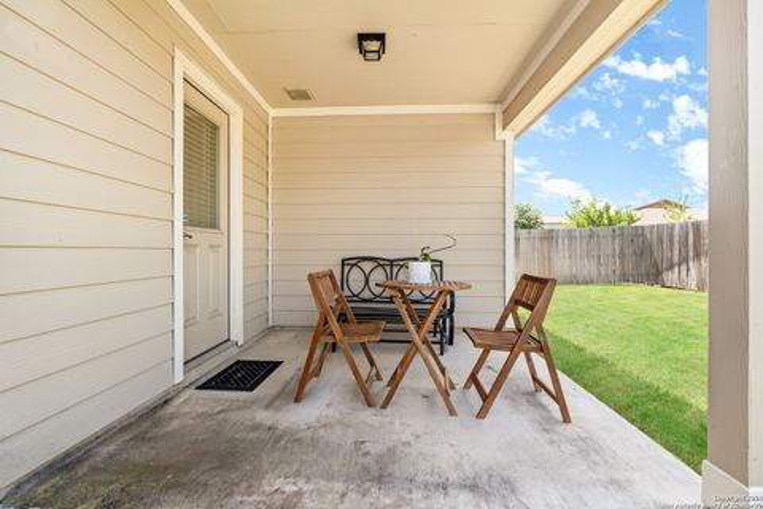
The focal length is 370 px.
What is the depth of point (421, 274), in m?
2.32
